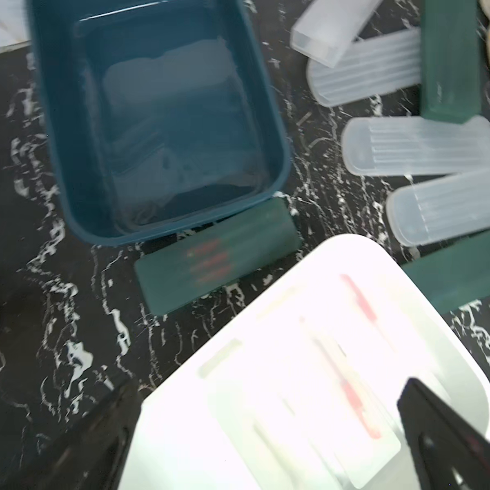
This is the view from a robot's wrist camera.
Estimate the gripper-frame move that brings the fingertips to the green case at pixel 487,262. Right: 10.9 inches, down: 3.8 inches, forward: 9.4 inches.
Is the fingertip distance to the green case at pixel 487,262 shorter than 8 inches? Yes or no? No.
